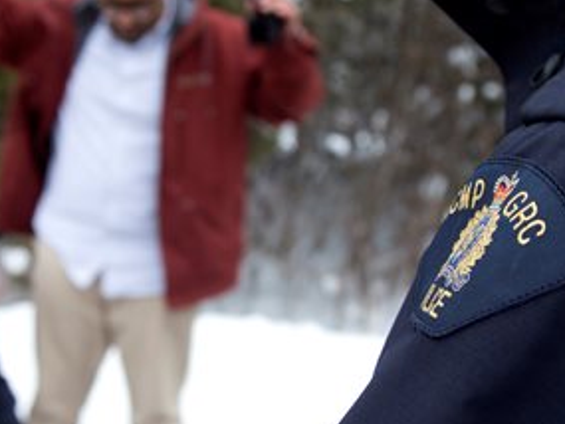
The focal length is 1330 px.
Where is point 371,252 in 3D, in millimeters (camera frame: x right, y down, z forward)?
(525, 241, 7960)

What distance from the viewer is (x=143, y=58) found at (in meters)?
3.76

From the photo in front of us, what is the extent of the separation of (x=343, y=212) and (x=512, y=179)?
23.0 feet

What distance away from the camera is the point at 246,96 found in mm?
3872

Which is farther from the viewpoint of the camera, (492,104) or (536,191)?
(492,104)

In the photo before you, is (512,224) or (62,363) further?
(62,363)

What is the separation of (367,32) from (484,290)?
6633mm

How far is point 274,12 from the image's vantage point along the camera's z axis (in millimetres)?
3665

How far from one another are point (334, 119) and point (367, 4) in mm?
716

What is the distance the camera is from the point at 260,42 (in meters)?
3.74

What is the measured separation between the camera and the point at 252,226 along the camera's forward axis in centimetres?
823

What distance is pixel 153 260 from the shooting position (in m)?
3.80

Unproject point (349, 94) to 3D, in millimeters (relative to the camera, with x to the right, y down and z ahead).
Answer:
(384, -677, 7720)

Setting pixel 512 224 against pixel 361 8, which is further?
pixel 361 8

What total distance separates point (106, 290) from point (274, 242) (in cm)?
448

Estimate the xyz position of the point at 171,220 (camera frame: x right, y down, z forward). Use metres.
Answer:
(-0.31, 0.03, 3.74)

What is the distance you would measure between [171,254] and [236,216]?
0.87ft

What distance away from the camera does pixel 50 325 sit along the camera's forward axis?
389 centimetres

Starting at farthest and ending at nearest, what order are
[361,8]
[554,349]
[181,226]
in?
1. [361,8]
2. [181,226]
3. [554,349]

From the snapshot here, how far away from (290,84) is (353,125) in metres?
4.03

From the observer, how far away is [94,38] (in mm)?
3804

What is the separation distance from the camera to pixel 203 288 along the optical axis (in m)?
3.79

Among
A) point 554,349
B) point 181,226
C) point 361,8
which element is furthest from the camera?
point 361,8
